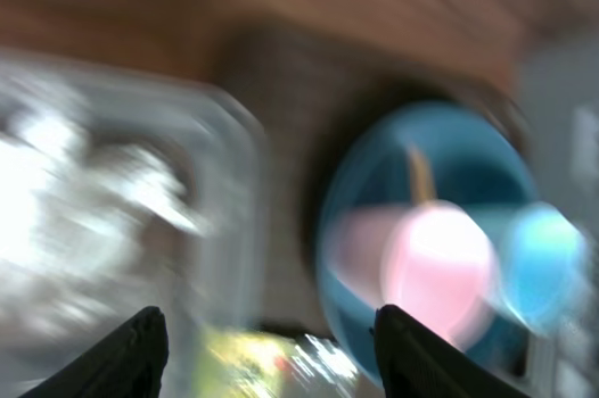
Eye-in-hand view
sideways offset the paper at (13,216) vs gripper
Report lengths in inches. 5.5 inches left
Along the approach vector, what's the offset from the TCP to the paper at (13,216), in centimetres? 10.5 centimetres
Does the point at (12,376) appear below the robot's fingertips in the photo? yes
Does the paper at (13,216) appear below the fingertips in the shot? no
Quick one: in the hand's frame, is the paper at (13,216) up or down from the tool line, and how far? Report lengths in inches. 1.1 inches down
